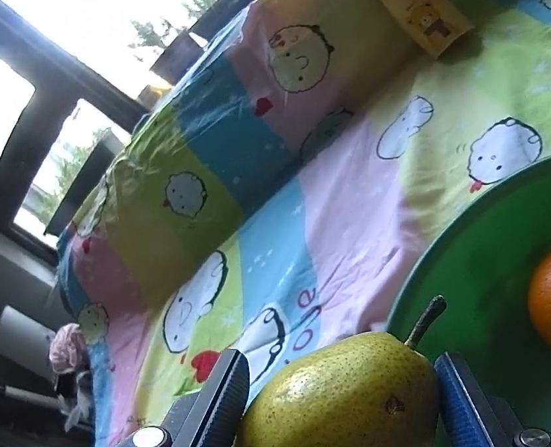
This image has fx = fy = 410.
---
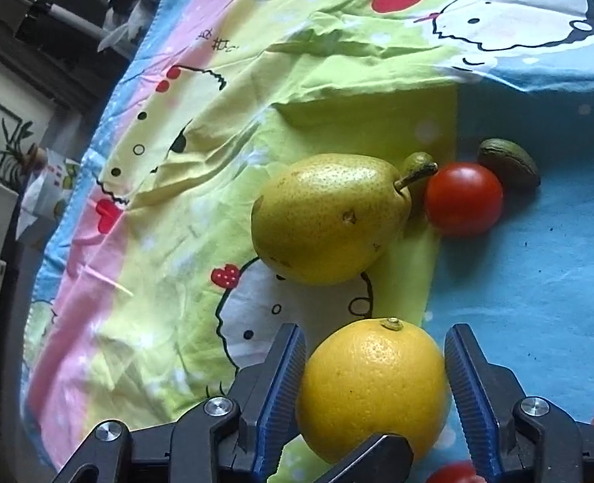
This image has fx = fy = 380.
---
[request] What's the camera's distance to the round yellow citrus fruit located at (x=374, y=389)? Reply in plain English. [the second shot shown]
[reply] Maybe 10.4 centimeters.
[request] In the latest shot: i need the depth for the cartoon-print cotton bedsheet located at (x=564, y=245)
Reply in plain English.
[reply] Roughly 12.6 centimeters from the viewpoint.
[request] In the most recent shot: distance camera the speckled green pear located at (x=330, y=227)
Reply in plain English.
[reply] The camera is 13.5 centimeters from the speckled green pear located at (x=330, y=227).
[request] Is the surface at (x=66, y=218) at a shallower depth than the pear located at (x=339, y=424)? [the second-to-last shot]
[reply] nope
